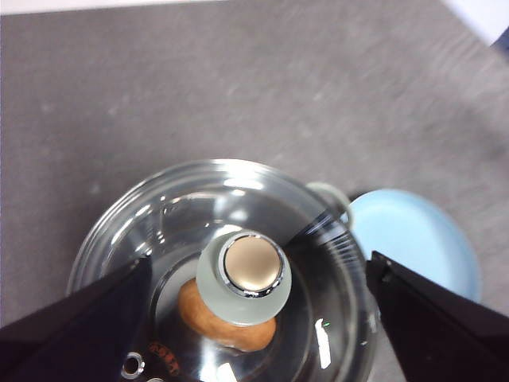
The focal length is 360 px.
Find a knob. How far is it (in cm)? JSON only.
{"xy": [253, 267], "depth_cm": 24.7}
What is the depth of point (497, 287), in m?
0.517
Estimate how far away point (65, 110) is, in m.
0.498
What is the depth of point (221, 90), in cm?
58.0
